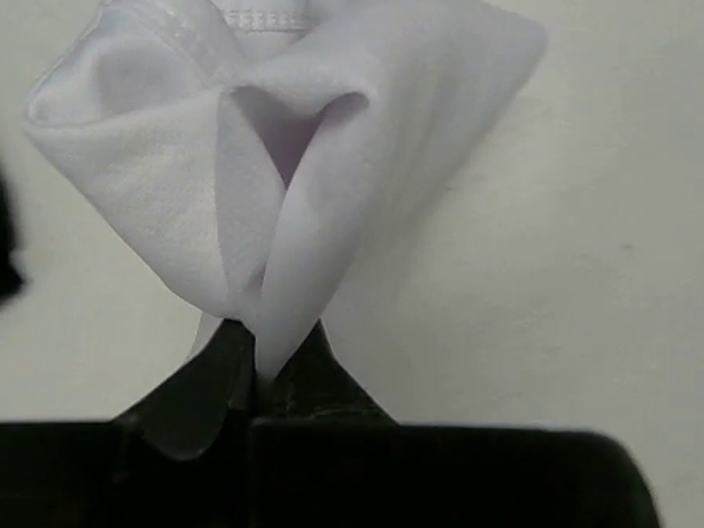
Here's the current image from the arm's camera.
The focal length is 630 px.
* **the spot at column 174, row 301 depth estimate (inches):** 14.5
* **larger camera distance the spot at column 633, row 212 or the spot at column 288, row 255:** spot at column 633, row 212
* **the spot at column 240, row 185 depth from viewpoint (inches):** 5.1
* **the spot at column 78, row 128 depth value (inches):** 5.4
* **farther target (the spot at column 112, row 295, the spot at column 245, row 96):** spot at column 112, row 295
